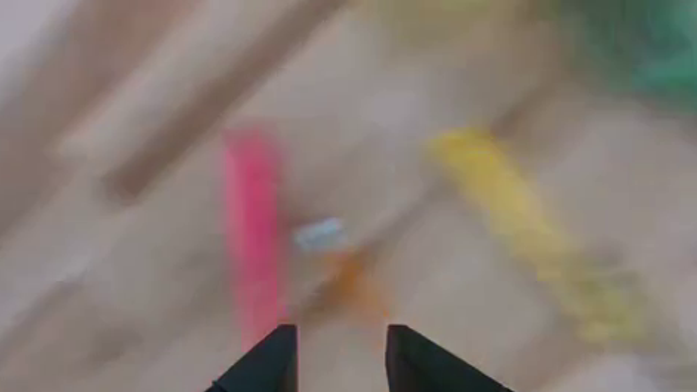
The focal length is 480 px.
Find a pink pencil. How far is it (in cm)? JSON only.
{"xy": [253, 234], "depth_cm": 22.8}
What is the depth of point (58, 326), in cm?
23.0
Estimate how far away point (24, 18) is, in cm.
21.7
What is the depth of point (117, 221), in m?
0.228
